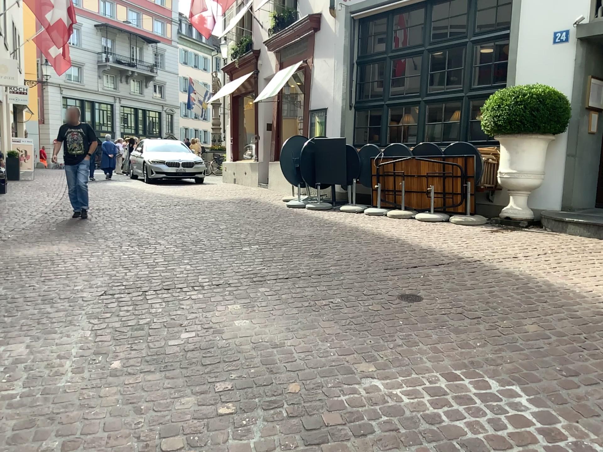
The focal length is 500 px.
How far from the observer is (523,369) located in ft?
8.46

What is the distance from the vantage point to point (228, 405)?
7.66ft

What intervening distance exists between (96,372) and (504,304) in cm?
267

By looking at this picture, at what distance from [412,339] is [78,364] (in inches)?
75.0

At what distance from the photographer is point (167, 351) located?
291 centimetres

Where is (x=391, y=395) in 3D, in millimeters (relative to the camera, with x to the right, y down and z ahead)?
(446, 800, 2369)

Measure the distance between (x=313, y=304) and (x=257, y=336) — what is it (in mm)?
672

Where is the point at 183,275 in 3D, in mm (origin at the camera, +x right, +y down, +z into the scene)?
(-996, 435, 4426)

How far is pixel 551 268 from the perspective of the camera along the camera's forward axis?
439cm

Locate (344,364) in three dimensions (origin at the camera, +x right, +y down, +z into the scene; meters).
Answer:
(0.25, 0.74, 2.69)

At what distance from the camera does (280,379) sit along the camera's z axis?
2.56 meters

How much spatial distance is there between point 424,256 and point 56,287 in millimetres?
3310

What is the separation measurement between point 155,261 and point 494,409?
140 inches

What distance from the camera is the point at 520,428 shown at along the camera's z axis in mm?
2107

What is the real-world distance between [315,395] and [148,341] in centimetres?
120

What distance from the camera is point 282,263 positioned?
4.73 m

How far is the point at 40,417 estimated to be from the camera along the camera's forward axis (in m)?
2.26

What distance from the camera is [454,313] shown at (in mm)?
3371
